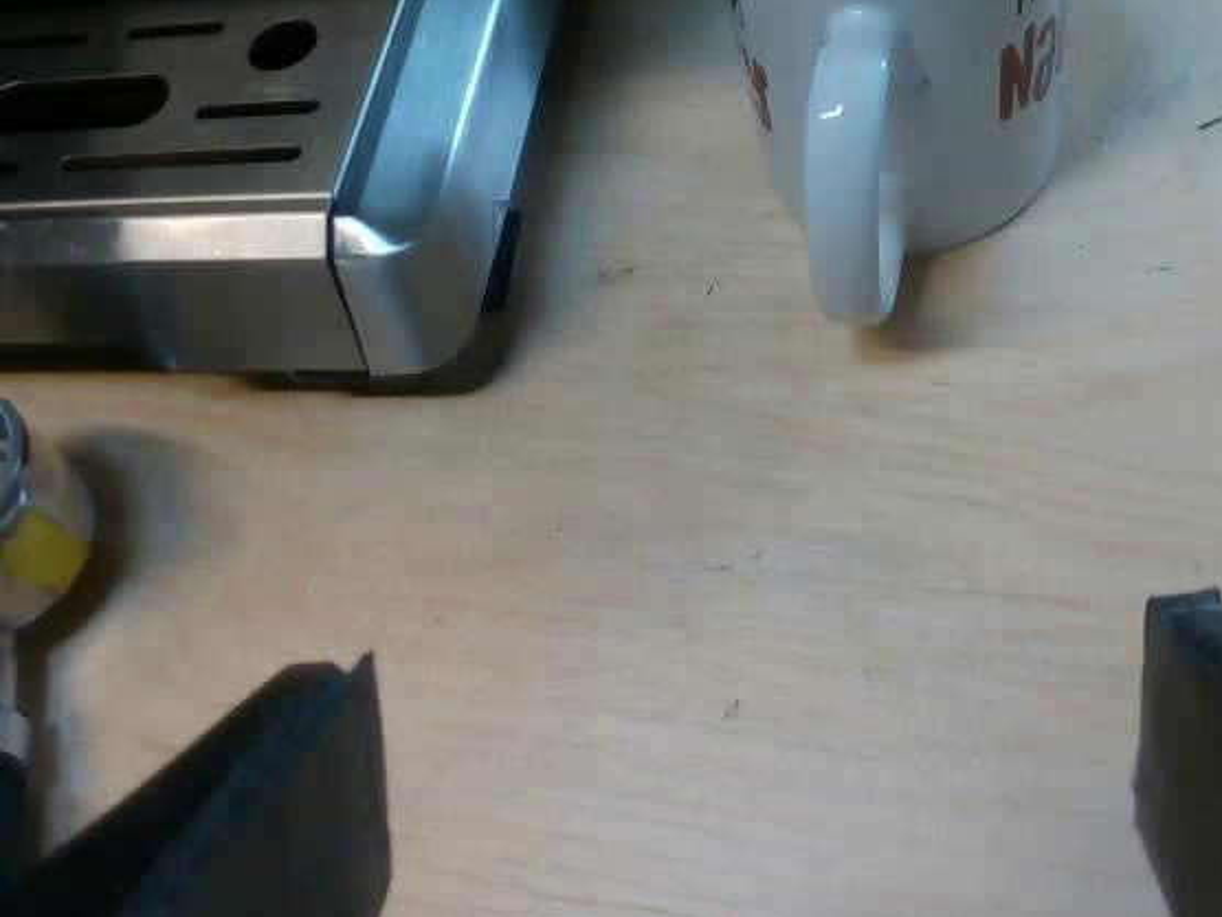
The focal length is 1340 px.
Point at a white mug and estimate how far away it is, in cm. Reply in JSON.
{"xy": [902, 49], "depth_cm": 28.9}
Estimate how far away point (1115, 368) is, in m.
0.325
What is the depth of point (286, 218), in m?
0.319
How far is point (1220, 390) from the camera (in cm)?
31.7
